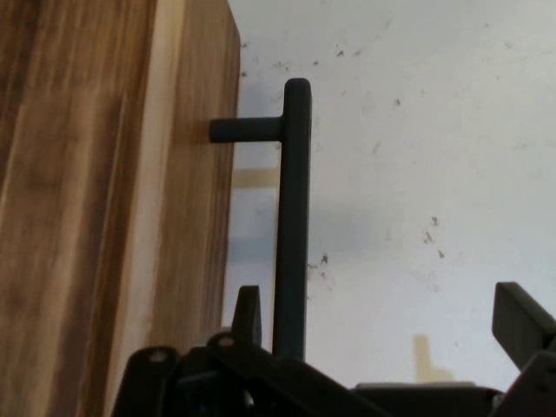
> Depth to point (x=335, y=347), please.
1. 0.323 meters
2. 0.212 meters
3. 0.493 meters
1. 0.323 meters
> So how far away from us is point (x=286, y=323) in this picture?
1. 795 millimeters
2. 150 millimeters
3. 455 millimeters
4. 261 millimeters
4. 261 millimeters
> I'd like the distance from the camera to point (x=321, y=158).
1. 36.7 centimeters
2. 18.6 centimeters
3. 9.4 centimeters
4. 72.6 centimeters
1. 36.7 centimeters
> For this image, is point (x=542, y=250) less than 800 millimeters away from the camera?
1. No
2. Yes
2. Yes
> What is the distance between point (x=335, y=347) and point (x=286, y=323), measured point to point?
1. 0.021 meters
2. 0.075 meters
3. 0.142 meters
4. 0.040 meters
2. 0.075 meters
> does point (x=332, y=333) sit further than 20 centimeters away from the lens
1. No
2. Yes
2. Yes
